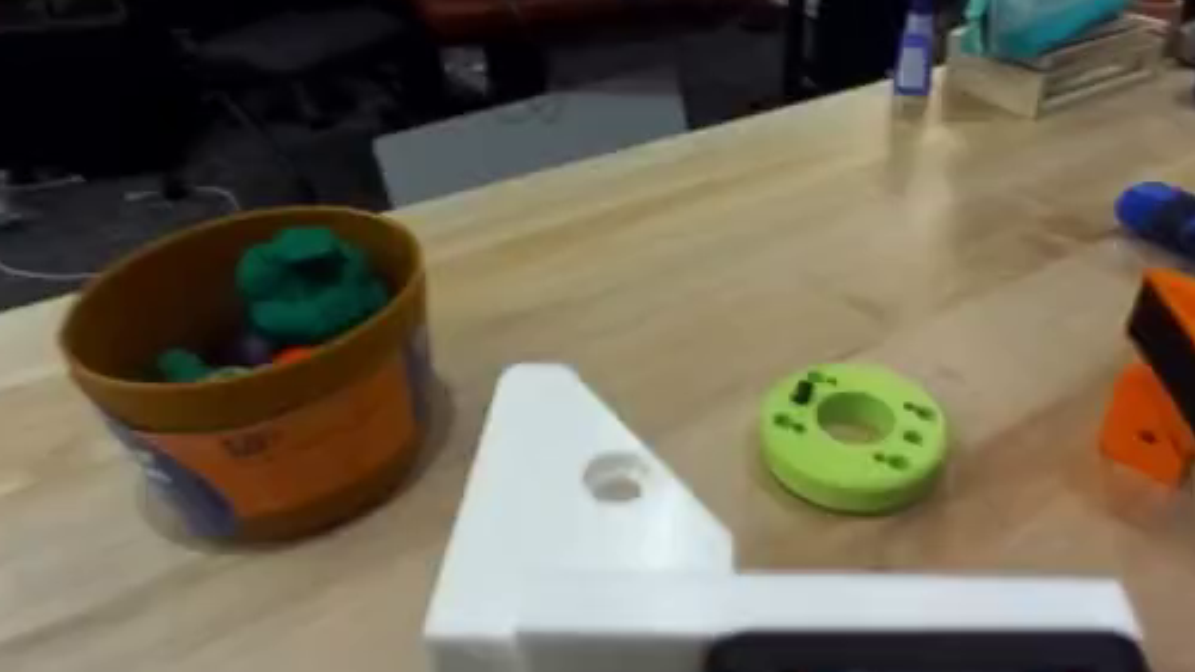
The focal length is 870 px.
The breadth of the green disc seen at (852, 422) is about 3.4 in.
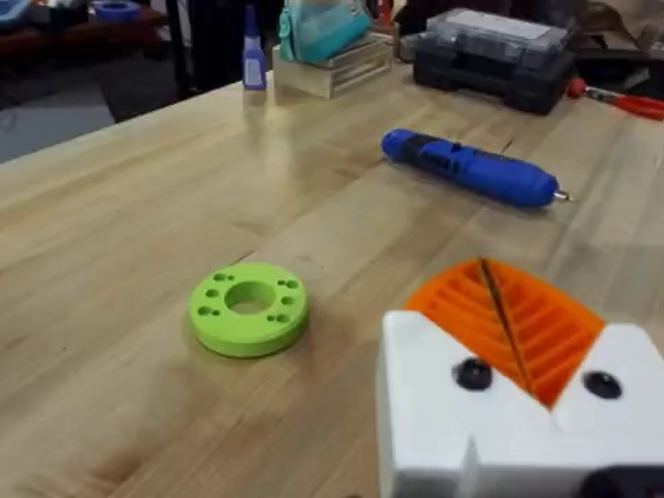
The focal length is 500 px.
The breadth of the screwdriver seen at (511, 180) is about 1.7 in.
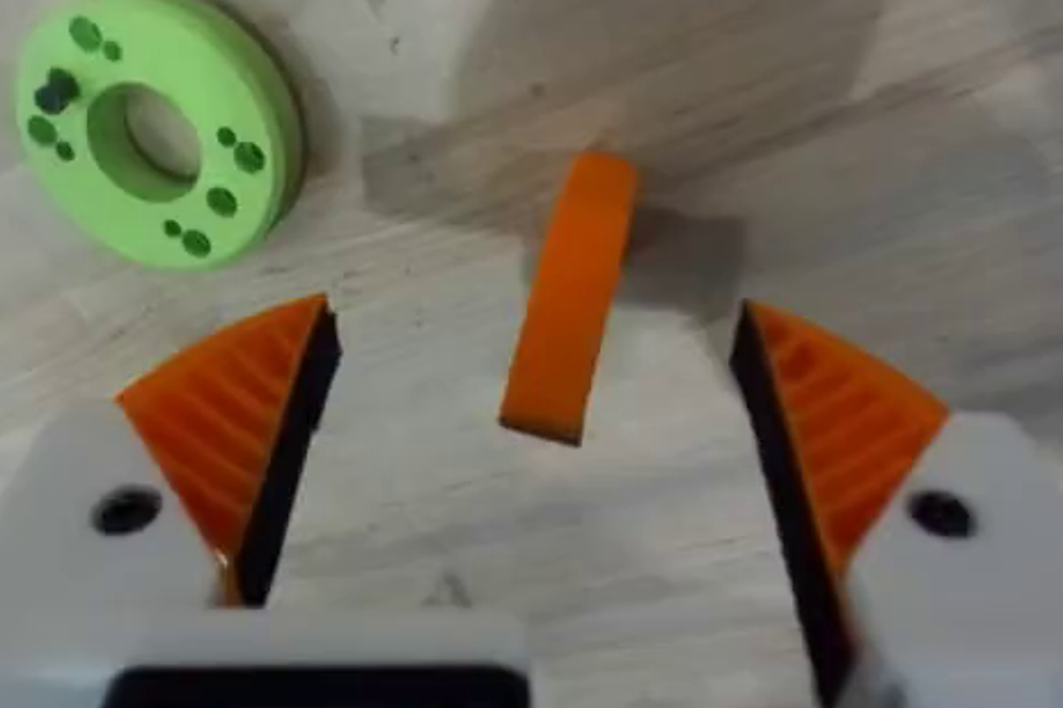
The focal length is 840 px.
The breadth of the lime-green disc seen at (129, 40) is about 3.4 in.
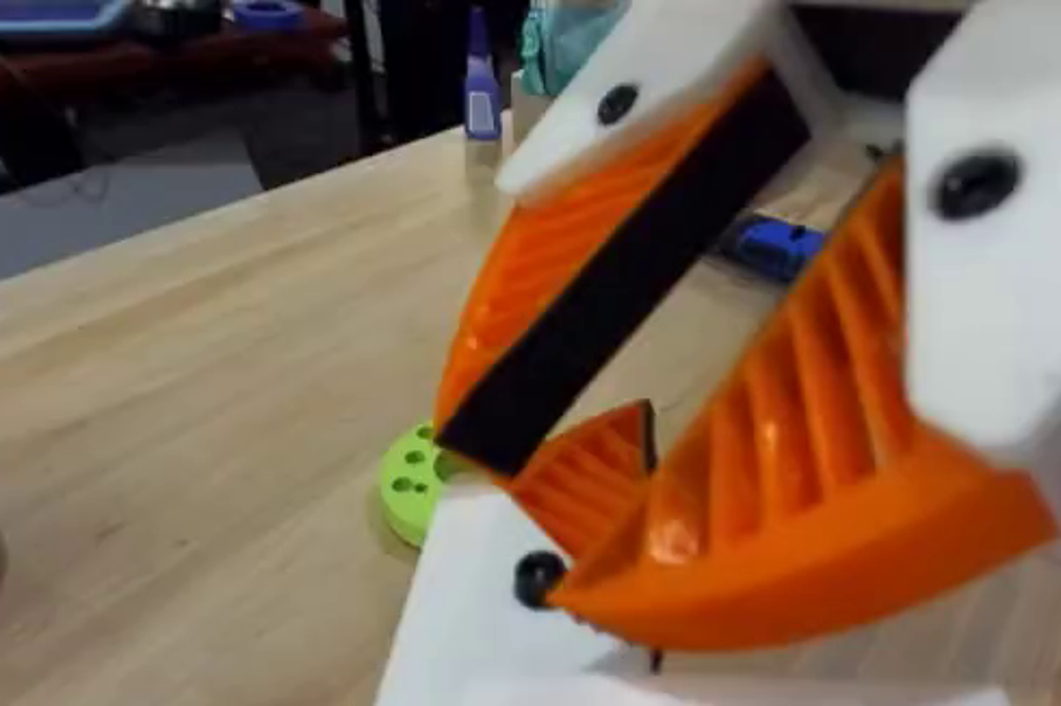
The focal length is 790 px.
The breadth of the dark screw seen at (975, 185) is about 0.4 in.
